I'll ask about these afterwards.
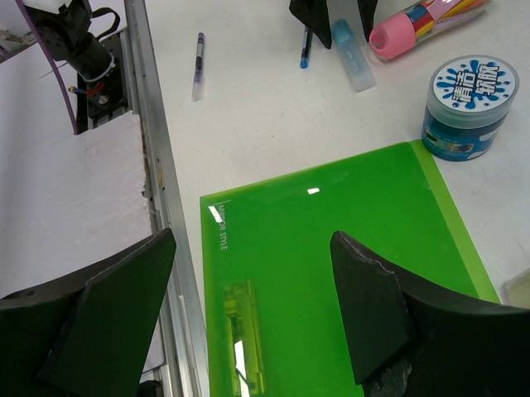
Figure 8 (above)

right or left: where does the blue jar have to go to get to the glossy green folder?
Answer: left
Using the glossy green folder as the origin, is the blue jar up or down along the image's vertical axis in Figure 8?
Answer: up
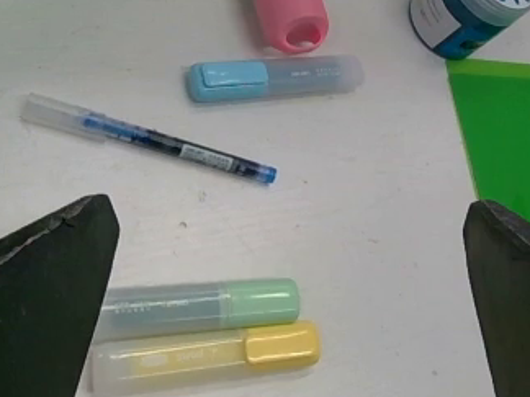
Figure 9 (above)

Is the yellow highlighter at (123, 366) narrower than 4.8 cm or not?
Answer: yes
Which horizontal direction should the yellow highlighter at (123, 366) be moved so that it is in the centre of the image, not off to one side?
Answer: right
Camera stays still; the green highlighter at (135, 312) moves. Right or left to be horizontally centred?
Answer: right
